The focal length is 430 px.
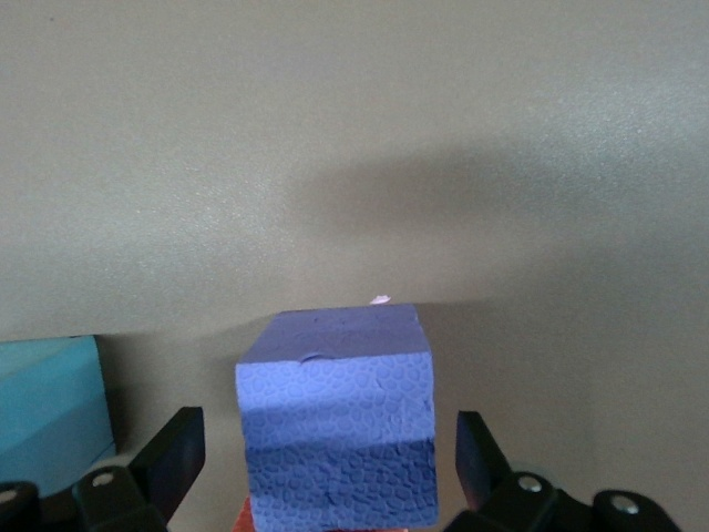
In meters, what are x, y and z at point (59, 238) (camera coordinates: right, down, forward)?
(-0.130, -0.014, 0.185)

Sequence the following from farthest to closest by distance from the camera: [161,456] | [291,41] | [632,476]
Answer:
1. [632,476]
2. [291,41]
3. [161,456]

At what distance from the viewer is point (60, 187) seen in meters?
0.182

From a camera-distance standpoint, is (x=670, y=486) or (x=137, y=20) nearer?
(x=137, y=20)

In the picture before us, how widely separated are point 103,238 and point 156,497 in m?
0.116

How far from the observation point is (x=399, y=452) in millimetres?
129

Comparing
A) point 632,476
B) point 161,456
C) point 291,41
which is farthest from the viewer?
point 632,476

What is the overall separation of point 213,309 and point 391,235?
84 millimetres

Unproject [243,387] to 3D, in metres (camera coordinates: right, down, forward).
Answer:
(-0.034, 0.035, 0.127)

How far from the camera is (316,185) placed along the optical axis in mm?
178

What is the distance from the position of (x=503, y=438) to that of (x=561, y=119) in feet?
0.456

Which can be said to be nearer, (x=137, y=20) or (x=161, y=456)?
(x=161, y=456)

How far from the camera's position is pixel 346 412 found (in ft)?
0.420

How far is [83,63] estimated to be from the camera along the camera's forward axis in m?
0.174

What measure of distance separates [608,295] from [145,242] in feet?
0.654

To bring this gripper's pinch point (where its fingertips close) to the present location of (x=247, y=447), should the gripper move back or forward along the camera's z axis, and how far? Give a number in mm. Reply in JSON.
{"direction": "back", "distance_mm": 35}

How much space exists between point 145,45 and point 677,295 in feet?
0.800

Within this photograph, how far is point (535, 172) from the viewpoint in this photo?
175 millimetres

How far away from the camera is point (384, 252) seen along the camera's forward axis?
0.181 metres

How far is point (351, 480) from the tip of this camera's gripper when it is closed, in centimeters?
3.5

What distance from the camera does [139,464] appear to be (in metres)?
0.115

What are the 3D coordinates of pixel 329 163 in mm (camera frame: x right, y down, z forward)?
(-12, -44, 177)

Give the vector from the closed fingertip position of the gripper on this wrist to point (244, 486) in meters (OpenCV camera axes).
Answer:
(-0.043, 0.038, 0.035)

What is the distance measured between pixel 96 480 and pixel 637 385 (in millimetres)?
204

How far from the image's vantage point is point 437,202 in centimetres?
17.8

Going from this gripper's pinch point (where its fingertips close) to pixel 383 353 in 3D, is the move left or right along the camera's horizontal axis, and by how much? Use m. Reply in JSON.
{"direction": "right", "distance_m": 0.018}

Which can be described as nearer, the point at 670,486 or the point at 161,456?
the point at 161,456
